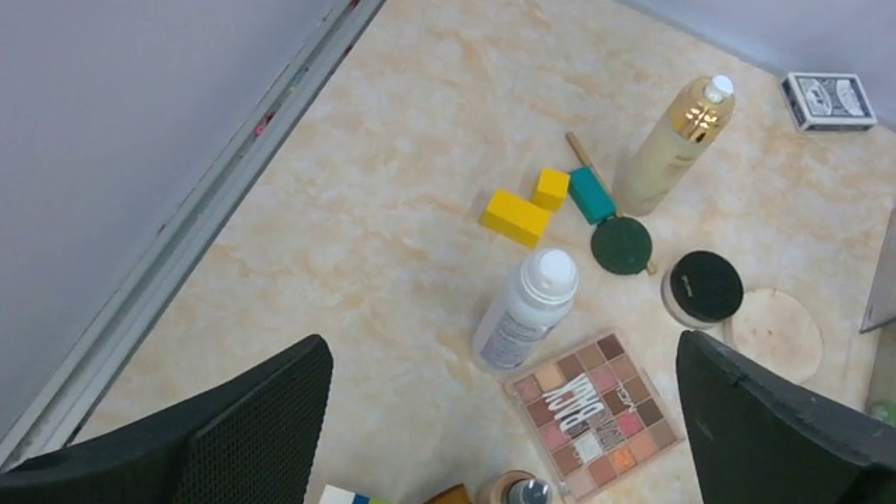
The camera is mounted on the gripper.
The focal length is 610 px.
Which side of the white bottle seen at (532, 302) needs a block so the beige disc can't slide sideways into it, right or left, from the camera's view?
Right.

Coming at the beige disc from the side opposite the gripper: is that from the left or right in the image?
Right.

